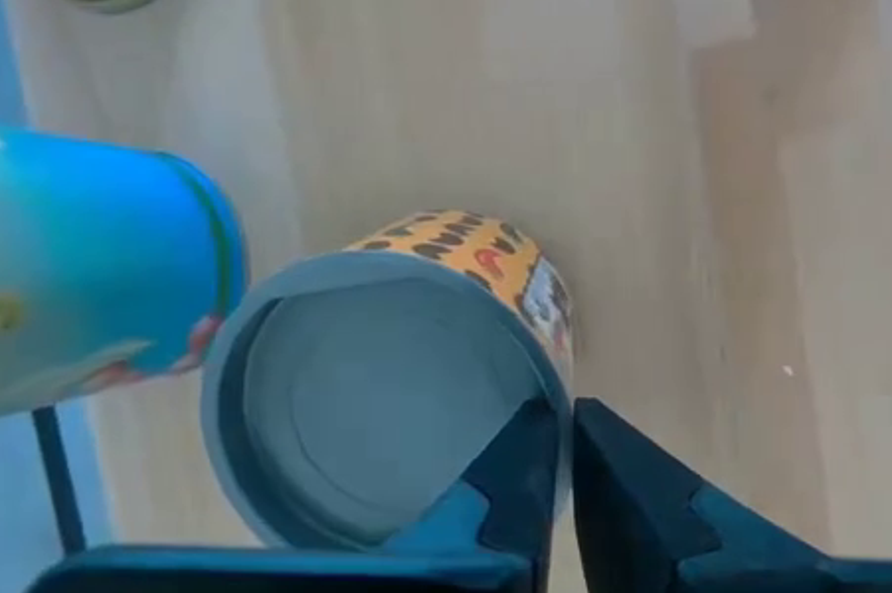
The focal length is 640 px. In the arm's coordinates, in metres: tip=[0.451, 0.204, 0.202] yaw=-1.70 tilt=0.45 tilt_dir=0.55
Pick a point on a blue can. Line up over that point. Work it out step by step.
Blue can: pixel (42, 279)
Going straight down, the gripper lands at: (604, 390)
Error right in the image: about -0.101 m
Error up in the image: about 0.027 m
Image right, in the arm's axes = (cos(yaw), sin(yaw)) = (cos(-1.70), sin(-1.70)) = (-0.129, -0.992)
Image up, in the arm's axes = (-sin(yaw), cos(yaw)) = (0.992, -0.129)
Move = error right * image right + error up * image up = -0.101 * (-0.129, -0.992) + 0.027 * (0.992, -0.129) = (0.040, 0.097) m
New position = tip + move = (0.451, 0.204) + (0.040, 0.097) = (0.491, 0.301) m
Length of the move = sqrt(0.040^2 + 0.097^2) = 0.105 m
Lined up before moving (within 0.02 m)? 0.105 >= 0.02, so no
